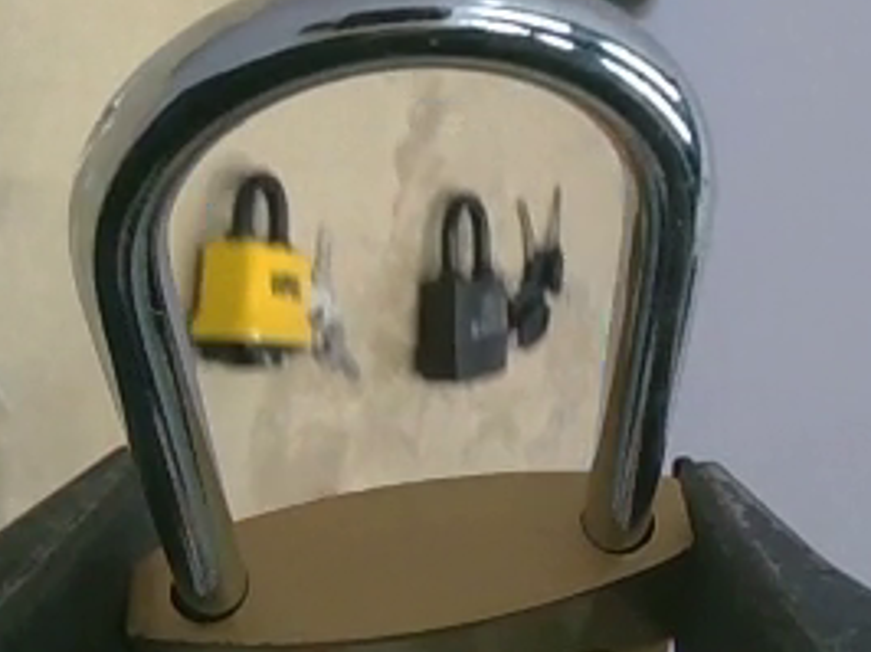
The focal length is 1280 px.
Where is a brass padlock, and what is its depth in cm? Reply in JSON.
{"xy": [443, 630], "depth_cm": 11.4}
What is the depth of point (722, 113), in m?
0.875
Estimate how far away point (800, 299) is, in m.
0.847
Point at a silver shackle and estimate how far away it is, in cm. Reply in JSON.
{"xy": [319, 27], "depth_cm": 7.5}
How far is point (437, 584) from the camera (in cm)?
12.0
